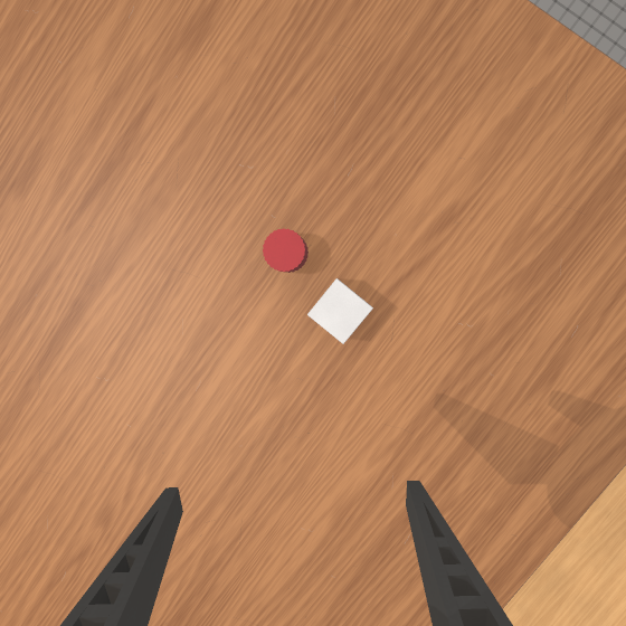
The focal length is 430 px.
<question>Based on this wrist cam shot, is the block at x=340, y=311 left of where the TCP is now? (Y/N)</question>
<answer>N</answer>
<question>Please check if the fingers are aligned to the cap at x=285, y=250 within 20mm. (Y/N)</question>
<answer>N</answer>
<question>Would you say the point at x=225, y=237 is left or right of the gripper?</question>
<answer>Left, judging by the image.</answer>
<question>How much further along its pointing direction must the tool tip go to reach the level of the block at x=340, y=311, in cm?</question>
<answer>Around 13.8cm forward.</answer>
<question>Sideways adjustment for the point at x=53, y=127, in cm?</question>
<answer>I'd say 16.5cm to the left.</answer>
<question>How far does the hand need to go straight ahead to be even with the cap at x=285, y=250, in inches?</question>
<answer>Close to 6.1in.</answer>
